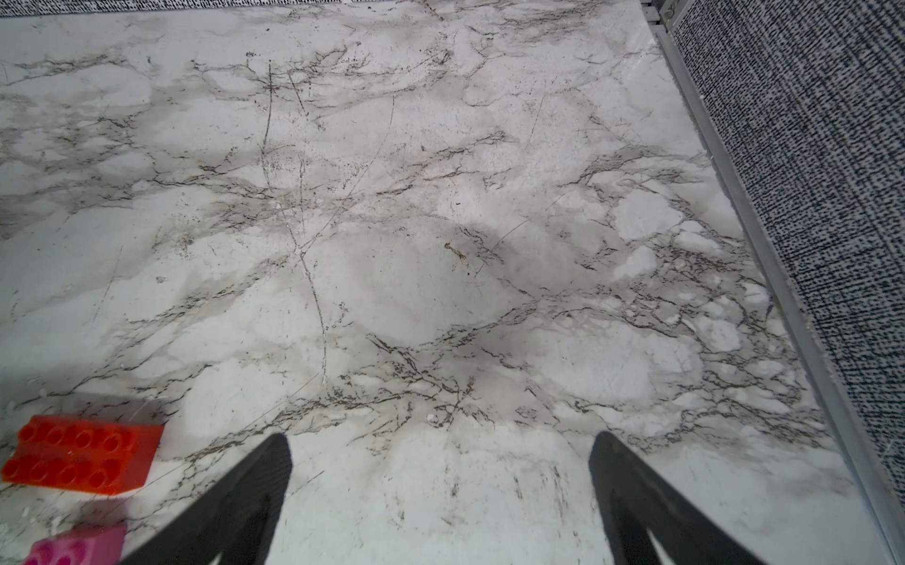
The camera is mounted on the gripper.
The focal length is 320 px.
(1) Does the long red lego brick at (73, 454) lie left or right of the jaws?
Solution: left
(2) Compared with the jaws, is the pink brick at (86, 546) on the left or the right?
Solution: left
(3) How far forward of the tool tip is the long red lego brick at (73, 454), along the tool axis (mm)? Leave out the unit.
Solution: 52
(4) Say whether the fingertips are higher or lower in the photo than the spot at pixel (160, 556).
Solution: Higher.
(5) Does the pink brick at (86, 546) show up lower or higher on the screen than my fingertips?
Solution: Lower.
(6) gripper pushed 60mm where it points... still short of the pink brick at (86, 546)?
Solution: No.
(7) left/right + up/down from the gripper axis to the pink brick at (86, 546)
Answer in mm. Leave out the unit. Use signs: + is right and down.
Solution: -185, 104
